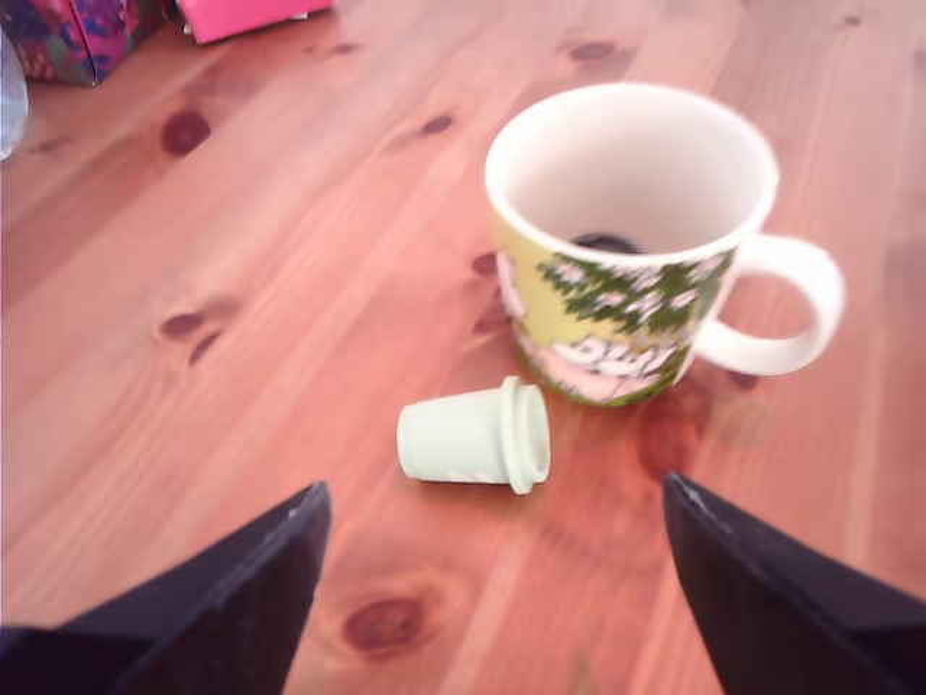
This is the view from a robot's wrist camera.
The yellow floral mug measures 0.077 metres across.
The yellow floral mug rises 0.078 metres from the table.
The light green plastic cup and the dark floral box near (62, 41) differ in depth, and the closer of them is the light green plastic cup.
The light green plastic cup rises 0.035 metres from the table.
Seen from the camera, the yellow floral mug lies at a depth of 0.236 metres.
